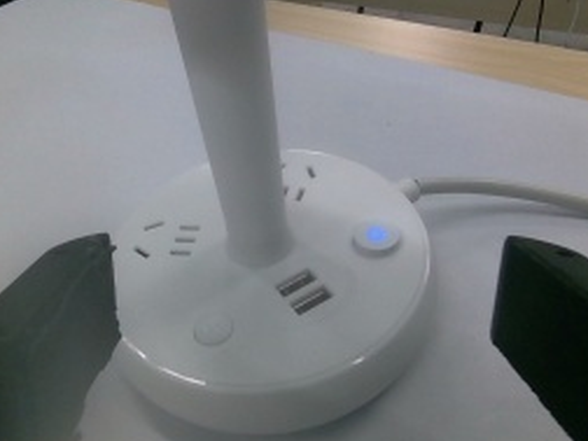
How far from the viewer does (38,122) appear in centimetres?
31.4

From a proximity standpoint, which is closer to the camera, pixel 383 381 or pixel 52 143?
pixel 383 381

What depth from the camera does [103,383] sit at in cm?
17.1

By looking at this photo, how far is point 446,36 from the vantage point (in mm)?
399

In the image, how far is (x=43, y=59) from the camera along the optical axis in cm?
38.9

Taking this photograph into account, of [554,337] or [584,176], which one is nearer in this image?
[554,337]

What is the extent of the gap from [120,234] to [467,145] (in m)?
0.173

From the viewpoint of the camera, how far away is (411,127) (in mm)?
275

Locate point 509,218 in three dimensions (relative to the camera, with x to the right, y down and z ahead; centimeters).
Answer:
(9.0, -0.1, 21.8)

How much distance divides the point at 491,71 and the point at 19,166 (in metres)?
0.306

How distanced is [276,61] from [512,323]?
29.0 centimetres

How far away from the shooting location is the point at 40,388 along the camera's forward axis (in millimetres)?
65

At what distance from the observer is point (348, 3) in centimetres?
151.5

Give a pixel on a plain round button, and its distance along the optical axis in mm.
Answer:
(213, 330), 148 mm

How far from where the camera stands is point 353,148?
0.265 m

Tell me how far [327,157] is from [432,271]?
67mm

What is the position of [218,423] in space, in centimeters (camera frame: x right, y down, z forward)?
(-2.2, 5.9, 14.4)

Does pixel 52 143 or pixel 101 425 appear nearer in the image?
pixel 101 425

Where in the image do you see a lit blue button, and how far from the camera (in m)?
(374, 236), 0.170 m
